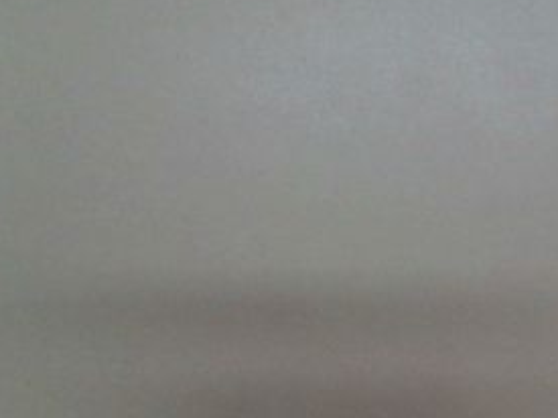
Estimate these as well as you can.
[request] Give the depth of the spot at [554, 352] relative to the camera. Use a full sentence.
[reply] Measured from the camera, the spot at [554, 352] is 54 centimeters away.
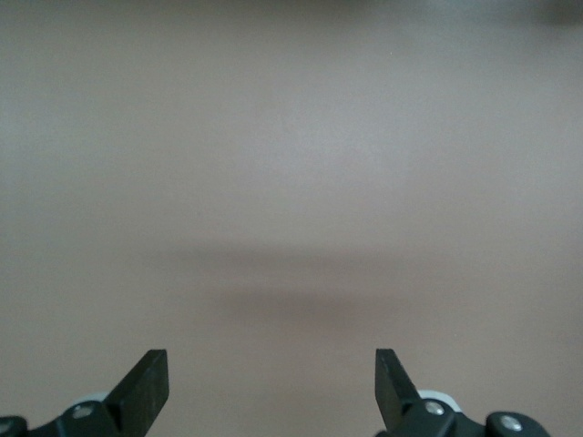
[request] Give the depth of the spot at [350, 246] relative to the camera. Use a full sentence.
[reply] Measured from the camera, the spot at [350, 246] is 55 centimeters away.
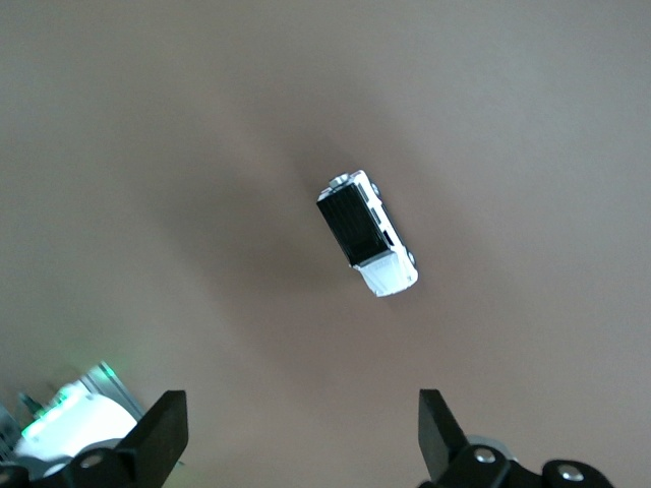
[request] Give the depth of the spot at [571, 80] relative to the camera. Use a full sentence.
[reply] Measured from the camera, the spot at [571, 80] is 33 centimeters away.
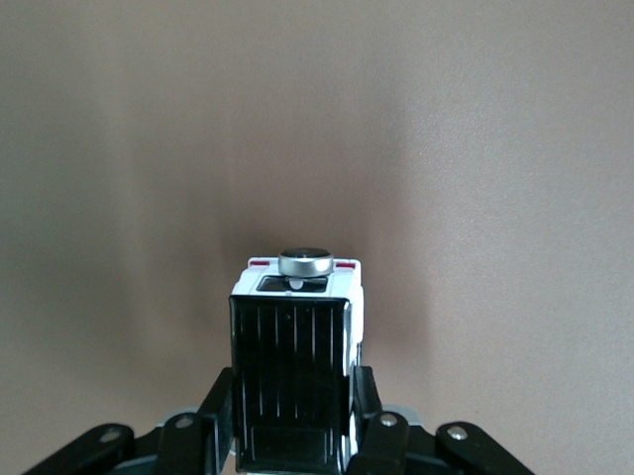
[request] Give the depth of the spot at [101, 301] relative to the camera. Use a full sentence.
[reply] Measured from the camera, the spot at [101, 301] is 20 centimeters away.
